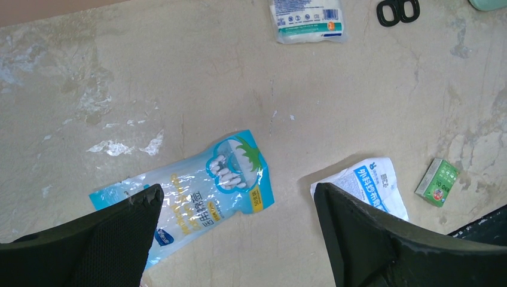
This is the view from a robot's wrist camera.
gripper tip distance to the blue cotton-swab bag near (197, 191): 12.8cm.
